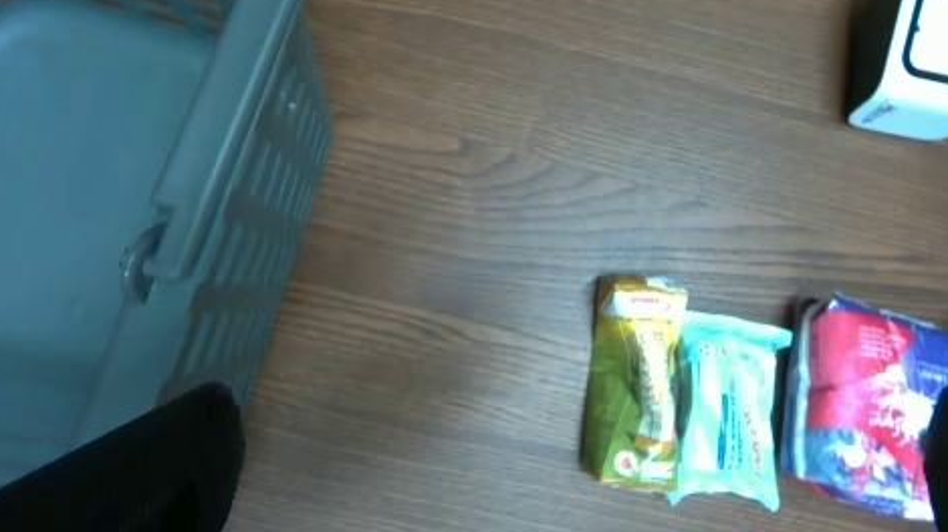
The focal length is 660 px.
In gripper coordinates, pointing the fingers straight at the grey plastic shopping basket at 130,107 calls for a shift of 29.0 centimetres to the left and 6.7 centimetres down.
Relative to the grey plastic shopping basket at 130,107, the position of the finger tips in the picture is lower.
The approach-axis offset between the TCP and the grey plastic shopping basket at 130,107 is 33.4 centimetres.
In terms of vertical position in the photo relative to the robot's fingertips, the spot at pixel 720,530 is further down.
